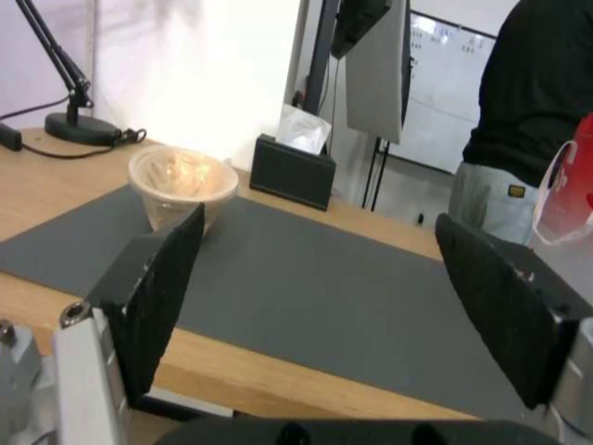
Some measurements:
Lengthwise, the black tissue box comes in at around 19.0 cm.
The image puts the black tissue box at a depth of 70.6 cm.
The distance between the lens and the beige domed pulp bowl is 48.9 cm.
